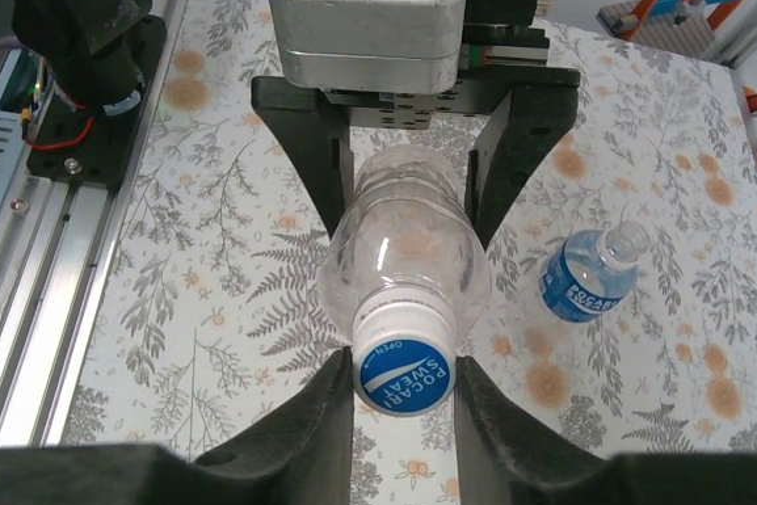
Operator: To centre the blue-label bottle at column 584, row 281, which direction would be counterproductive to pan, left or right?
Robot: left
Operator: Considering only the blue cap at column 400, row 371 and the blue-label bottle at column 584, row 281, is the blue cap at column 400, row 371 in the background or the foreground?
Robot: the foreground
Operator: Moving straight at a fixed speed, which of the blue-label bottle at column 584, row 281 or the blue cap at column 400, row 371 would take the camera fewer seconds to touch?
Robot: the blue cap
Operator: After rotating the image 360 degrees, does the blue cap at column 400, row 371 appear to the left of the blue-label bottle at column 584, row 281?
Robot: yes
